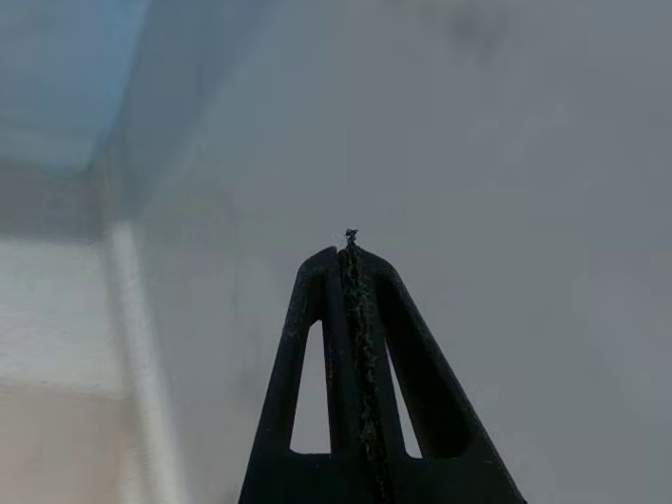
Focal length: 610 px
Which of the surface at 424,274 and the surface at 242,22 is the camera farther from? Answer in a sentence.

The surface at 242,22 is farther.

The surface at 336,223 or the surface at 193,379: which one is farther away from the camera? Answer in a sentence.

The surface at 193,379 is farther.

what is distance of the surface at 612,173 to the camera
Tell me briefly.

Close to 167 mm.

Depth of the surface at 547,1 from the viewer? Tell me briefly.

Estimated at 189 mm.

In this photo, does the surface at 234,130 lie less than 200 mm from the point the shot was taken from? Reply YES or NO.

NO

What's the length of the vector from the surface at 612,173 to the surface at 547,1? Tell me briefly.

Looks like 58 mm.

